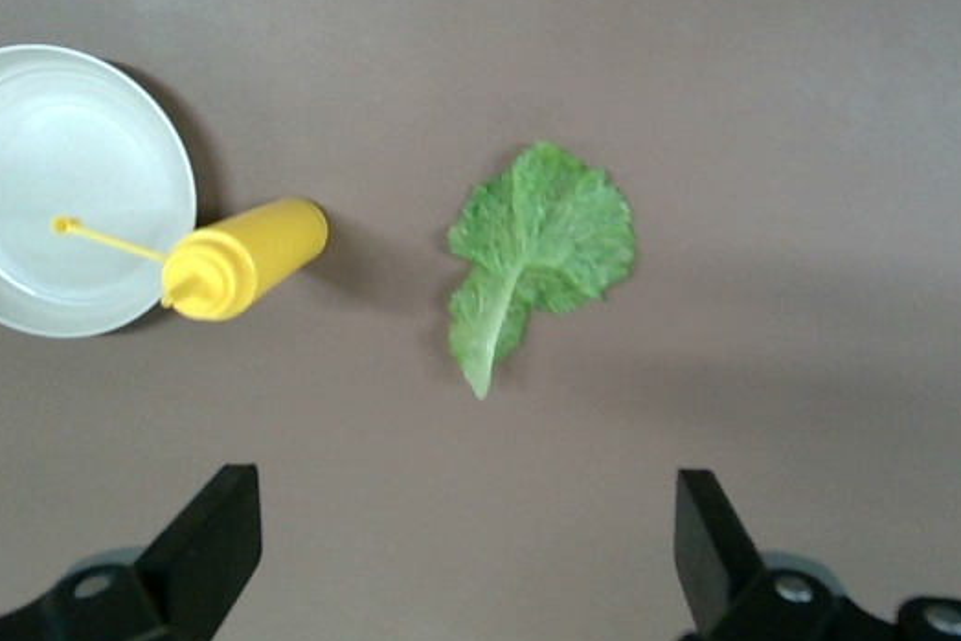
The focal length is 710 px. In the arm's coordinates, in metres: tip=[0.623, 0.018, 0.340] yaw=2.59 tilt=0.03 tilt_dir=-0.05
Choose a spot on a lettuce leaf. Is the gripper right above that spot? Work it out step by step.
Lettuce leaf: pixel (542, 232)
Where the gripper would land: (513, 253)
Offset right in the image ≈ 0.019 m
Offset up in the image ≈ 0.014 m
Image right, in the arm's axes = (cos(yaw), sin(yaw)) = (cos(2.59), sin(2.59)) = (-0.852, 0.524)
Image up, in the arm's axes = (-sin(yaw), cos(yaw)) = (-0.524, -0.852)
Move = offset right * image right + offset up * image up = 0.019 * (-0.852, 0.524) + 0.014 * (-0.524, -0.852) = (-0.024, -0.002) m
Goal = tip + move = (0.623, 0.018) + (-0.024, -0.002) = (0.599, 0.016) m
Length of the move = sqrt((-0.024)^2 + (-0.002)^2) = 0.024 m
Lined up (within 0.02 m)? 0.024 >= 0.02, so no
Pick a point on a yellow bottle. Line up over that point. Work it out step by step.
Yellow bottle: pixel (228, 261)
Where the gripper would land: (513, 253)
Offset right in the image ≈ -0.139 m
Offset up in the image ≈ 0.019 m
Image right, in the arm's axes = (cos(yaw), sin(yaw)) = (cos(2.59), sin(2.59)) = (-0.852, 0.524)
Image up, in the arm's axes = (-sin(yaw), cos(yaw)) = (-0.524, -0.852)
Move = offset right * image right + offset up * image up = -0.139 * (-0.852, 0.524) + 0.019 * (-0.524, -0.852) = (0.108, -0.089) m
Goal = tip + move = (0.623, 0.018) + (0.108, -0.089) = (0.731, -0.071) m
Length of the move = sqrt(0.108^2 + (-0.089)^2) = 0.140 m
Lined up already (within 0.02 m)? 0.140 >= 0.02, so no
